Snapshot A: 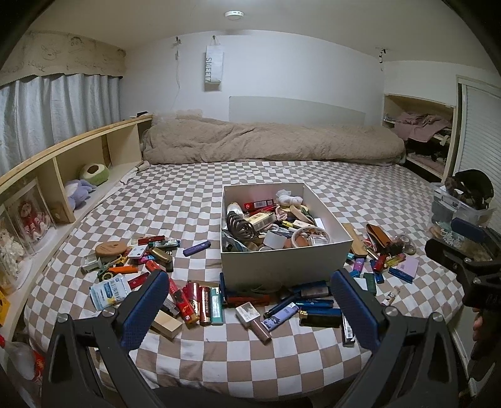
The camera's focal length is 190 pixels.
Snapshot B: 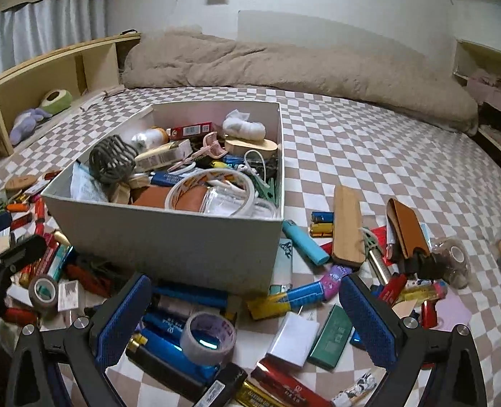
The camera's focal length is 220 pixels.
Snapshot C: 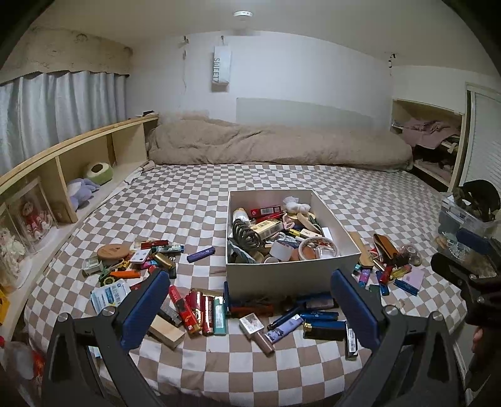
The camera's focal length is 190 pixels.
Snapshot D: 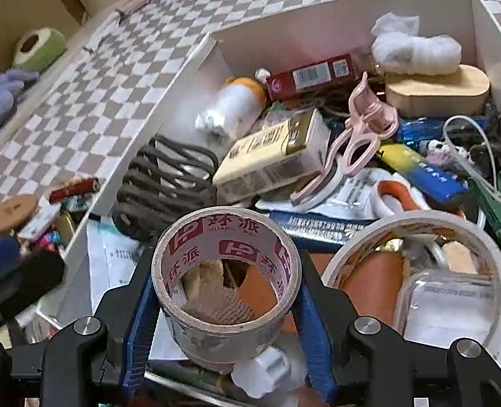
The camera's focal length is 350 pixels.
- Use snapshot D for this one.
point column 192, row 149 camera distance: 25.1 cm
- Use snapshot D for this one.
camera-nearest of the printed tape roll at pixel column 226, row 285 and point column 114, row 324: point column 114, row 324
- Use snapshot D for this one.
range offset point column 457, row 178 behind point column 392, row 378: 13.4 cm
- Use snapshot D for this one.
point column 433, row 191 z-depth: 19.3 cm
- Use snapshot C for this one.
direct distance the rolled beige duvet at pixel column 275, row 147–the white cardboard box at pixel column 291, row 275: 95.4 cm
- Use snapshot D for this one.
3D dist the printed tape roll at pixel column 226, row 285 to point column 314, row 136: 10.6 cm
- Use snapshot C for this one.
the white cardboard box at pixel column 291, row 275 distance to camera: 33.1 cm
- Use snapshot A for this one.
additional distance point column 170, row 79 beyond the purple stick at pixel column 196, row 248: 58.3 cm
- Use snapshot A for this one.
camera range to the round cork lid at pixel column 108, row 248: 40.3 cm
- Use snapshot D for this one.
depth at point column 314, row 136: 21.4 cm
